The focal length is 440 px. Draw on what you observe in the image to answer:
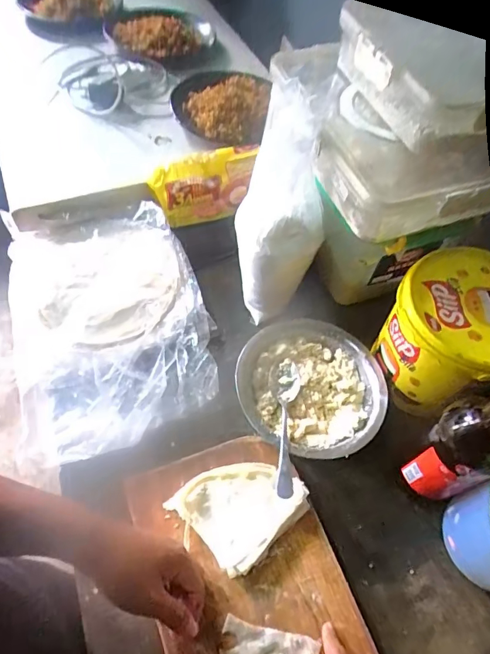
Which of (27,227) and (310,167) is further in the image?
(27,227)

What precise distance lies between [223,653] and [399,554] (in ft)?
0.706

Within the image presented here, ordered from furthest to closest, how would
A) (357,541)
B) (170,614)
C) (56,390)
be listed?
1. (56,390)
2. (357,541)
3. (170,614)

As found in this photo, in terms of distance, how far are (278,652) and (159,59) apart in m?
1.031

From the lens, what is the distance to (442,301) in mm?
485

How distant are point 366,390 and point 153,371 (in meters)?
0.279

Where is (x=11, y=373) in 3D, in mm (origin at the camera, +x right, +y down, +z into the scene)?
(-793, 156, 1486)

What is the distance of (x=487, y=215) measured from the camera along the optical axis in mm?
535

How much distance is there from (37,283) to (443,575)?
0.624 metres

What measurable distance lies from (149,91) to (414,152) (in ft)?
1.911

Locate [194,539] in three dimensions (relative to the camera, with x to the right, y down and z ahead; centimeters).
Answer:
(-5.5, 22.8, 47.2)

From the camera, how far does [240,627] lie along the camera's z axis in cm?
43.3

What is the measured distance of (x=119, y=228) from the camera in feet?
2.230

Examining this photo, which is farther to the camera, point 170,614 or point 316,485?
point 316,485

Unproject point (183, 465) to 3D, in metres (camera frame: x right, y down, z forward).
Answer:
(-0.072, 0.162, 0.510)

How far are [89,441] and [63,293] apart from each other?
0.670 feet

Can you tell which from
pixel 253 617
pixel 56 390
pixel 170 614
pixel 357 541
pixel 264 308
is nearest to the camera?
pixel 170 614

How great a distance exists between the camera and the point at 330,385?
56.9cm

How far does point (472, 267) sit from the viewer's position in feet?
1.688

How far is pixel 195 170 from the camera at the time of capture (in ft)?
2.253

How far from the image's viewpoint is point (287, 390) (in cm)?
54.9

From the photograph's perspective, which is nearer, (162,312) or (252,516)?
(252,516)

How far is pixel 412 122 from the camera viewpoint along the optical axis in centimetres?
45.4
